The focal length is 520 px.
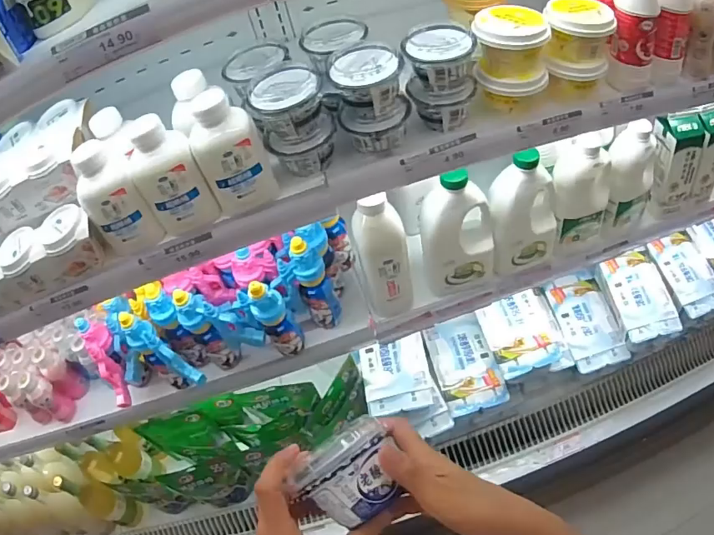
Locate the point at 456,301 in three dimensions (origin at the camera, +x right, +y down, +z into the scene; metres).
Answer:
(0.172, 0.058, 0.877)

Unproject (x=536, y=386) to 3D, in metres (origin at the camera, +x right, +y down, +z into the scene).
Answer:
(0.387, 0.255, 1.041)

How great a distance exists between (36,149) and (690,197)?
1.10 metres

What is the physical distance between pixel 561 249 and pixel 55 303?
0.80 meters

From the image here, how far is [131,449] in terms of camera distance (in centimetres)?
103.0

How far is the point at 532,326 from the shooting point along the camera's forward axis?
973 millimetres

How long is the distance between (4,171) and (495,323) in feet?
2.98

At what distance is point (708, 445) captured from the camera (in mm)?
1311

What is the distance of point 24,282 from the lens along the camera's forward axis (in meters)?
0.56

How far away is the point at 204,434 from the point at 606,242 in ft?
3.02

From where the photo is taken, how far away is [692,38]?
0.58 meters

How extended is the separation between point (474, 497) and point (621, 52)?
1.931 feet

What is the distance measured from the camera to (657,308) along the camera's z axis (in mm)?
955

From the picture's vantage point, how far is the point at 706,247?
1027mm

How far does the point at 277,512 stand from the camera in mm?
344

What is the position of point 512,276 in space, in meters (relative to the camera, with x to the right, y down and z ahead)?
(0.275, 0.014, 0.881)

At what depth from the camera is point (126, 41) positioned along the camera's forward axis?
0.39m
